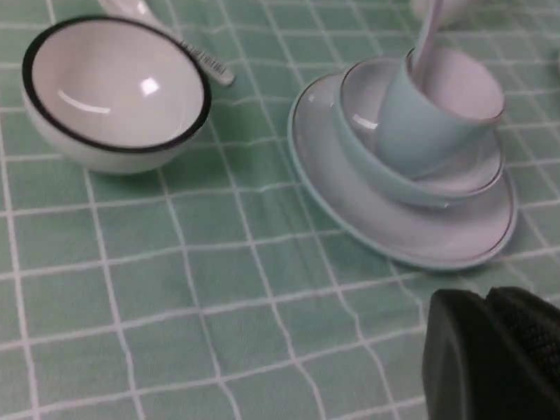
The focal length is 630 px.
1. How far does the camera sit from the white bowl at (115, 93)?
The depth of the white bowl at (115, 93) is 0.411 metres.
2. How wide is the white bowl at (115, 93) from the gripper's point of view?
Measured across, the white bowl at (115, 93) comes to 0.111 metres.
